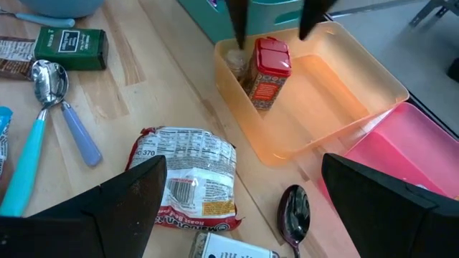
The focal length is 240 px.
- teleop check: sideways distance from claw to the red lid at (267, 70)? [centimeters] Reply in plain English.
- The horizontal offset in the image from the tool tip to the red lid at (267, 70) is 3.8 cm right.
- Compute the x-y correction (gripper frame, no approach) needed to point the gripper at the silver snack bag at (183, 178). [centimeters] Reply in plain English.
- The sideways and vertical offset from the gripper's axis to the silver snack bag at (183, 178) is 5.8 cm left and 8.0 cm down.
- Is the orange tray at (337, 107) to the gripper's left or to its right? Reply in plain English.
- Relative to the end effector, the orange tray at (337, 107) falls on the right.
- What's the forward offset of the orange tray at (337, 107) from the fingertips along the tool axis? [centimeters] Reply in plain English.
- Along the gripper's pointing direction, the orange tray at (337, 107) lies ahead of the fingertips by 29.0 cm.
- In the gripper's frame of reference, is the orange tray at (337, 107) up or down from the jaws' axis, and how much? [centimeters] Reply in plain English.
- The up/down offset of the orange tray at (337, 107) from the tool axis, in the gripper's own frame, is 5.4 cm down.
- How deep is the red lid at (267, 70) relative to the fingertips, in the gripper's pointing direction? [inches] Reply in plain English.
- Projected onto the approach axis, the distance from the fingertips to the red lid at (267, 70) comes to 8.2 in.
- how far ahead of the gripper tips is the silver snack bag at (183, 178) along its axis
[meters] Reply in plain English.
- In the gripper's forward direction, the gap from the tips to the silver snack bag at (183, 178) measures 0.113 m.
